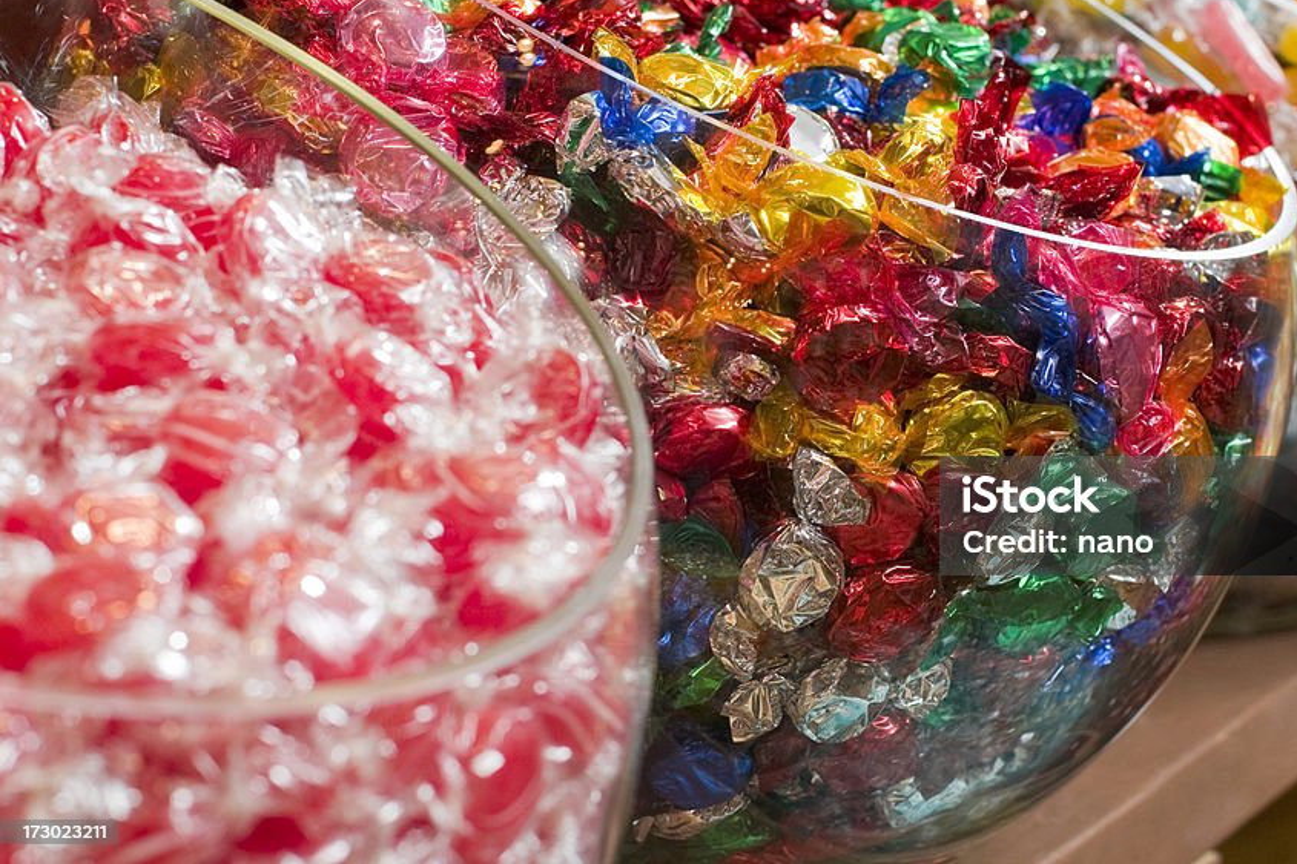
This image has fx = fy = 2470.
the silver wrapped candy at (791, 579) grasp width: 2 cm.
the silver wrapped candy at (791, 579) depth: 49 cm.
